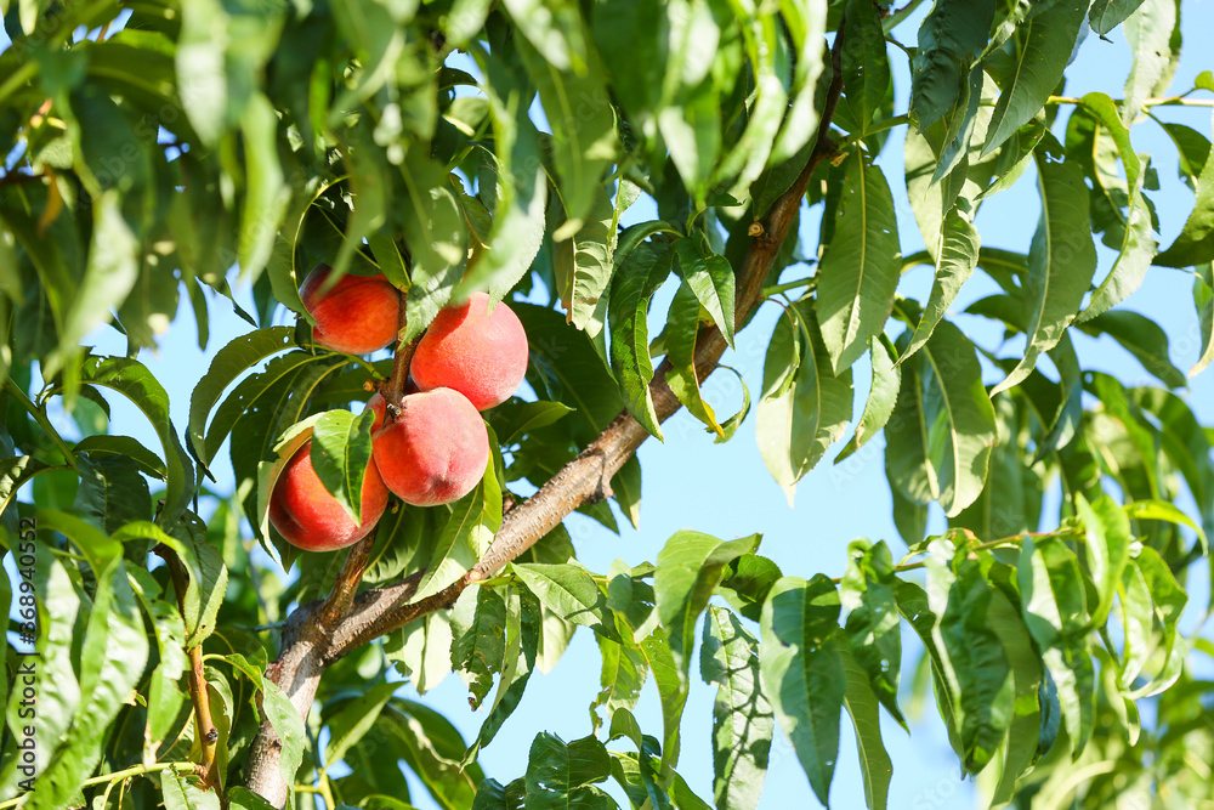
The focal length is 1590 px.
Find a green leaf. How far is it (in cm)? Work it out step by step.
Position in the image: (1054, 258)
Edges: (1022, 379), (1056, 141)
Apparent span = sqrt((1056 - 1022)**2 + (379 - 141)**2) = 240 px
Actual span ~ 14.6 cm
Distance = focal length * actual span / apparent span = 1590 * 14.6 / 240 = 96.7 cm
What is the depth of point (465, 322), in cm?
90.0
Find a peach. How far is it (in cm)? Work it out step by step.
Position in the image: (474, 352)
Edges: (413, 363), (526, 343)
Apparent span = sqrt((526 - 413)**2 + (363 - 343)**2) = 115 px
Actual span ~ 6.6 cm
Distance = focal length * actual span / apparent span = 1590 * 6.6 / 115 = 91.3 cm
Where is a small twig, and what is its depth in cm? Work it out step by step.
Position in the image: (194, 675)
Edges: (168, 547), (216, 789)
Apparent span = sqrt((216 - 168)**2 + (789 - 547)**2) = 247 px
Actual span ~ 13.6 cm
Distance = focal length * actual span / apparent span = 1590 * 13.6 / 247 = 87.5 cm
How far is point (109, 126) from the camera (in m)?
0.642
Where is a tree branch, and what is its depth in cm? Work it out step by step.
Position in the image: (612, 439)
Edges: (335, 657), (840, 21)
Apparent span = sqrt((840 - 335)**2 + (657 - 21)**2) = 812 px
Actual span ~ 50.0 cm
Distance = focal length * actual span / apparent span = 1590 * 50.0 / 812 = 97.9 cm
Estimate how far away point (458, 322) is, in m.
0.899
